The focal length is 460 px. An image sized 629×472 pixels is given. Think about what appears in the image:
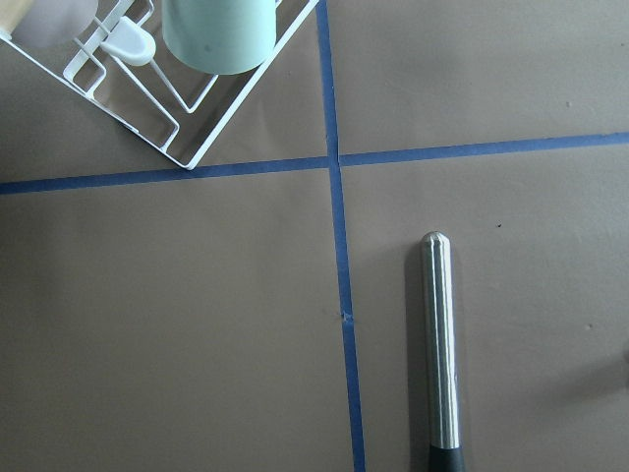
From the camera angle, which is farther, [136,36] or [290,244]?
[290,244]

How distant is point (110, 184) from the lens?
1.255 feet

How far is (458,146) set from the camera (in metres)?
0.390

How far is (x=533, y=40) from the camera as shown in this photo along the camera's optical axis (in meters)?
0.393

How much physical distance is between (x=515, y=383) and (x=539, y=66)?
0.272 metres

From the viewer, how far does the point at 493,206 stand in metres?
0.388

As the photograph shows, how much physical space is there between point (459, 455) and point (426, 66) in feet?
1.054

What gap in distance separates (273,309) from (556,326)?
23.9 cm

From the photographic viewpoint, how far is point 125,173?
383mm

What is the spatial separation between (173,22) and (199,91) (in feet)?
0.361

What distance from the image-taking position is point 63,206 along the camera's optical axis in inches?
15.00

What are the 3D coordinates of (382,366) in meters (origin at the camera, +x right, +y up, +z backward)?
(0.057, -0.107, -0.382)

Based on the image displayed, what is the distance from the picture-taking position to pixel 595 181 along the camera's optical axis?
390 millimetres

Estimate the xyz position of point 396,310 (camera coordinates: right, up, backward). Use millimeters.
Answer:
(68, -60, -384)

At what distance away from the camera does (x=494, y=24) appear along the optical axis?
39.3 cm

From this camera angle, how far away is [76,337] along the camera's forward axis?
378mm

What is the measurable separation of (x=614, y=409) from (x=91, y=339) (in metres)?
0.443

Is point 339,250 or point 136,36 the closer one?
point 136,36

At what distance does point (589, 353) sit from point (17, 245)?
489 millimetres

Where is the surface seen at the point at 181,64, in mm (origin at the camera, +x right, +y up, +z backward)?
(-112, 146, -384)
